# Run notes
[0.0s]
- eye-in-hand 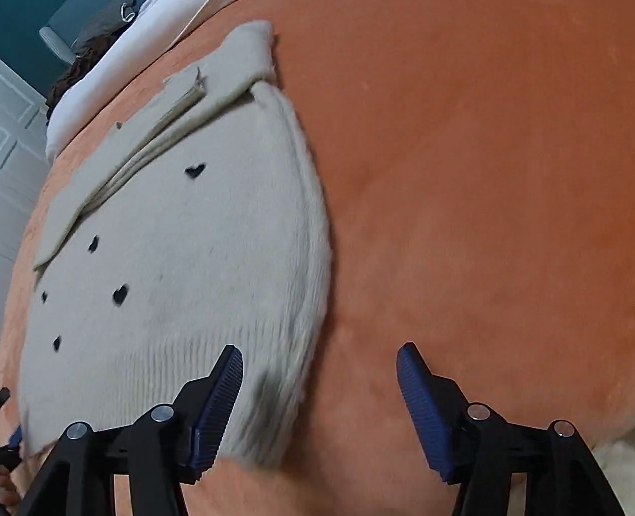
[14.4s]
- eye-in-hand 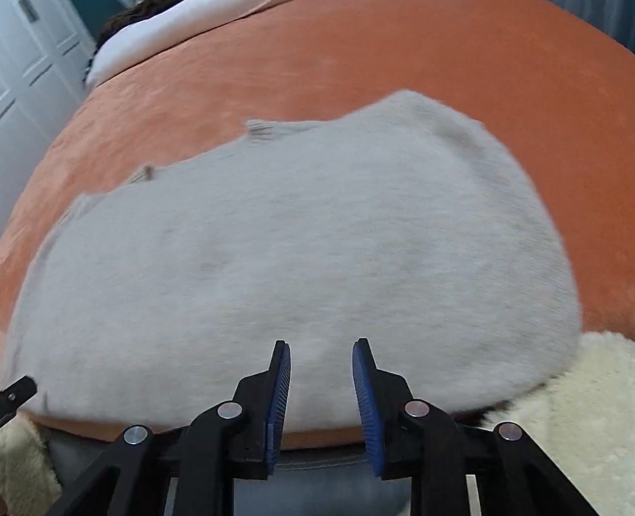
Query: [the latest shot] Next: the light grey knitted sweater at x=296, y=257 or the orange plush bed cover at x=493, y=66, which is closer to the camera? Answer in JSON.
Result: {"estimate": "light grey knitted sweater"}
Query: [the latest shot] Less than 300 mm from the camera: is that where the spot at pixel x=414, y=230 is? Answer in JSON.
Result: {"estimate": true}
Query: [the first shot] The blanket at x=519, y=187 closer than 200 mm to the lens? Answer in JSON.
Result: {"estimate": true}
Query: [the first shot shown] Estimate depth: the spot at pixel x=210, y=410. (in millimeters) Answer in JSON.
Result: {"estimate_mm": 80}
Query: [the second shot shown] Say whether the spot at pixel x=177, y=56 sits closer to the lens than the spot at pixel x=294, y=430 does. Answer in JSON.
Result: {"estimate": false}
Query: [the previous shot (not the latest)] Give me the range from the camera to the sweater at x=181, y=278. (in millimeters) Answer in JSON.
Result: {"estimate_mm": 192}
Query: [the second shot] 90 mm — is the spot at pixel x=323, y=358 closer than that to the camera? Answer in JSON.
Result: {"estimate": false}
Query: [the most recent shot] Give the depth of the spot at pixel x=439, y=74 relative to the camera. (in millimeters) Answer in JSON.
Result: {"estimate_mm": 310}
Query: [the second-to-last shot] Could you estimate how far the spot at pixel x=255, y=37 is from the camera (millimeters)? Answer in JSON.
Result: {"estimate_mm": 348}
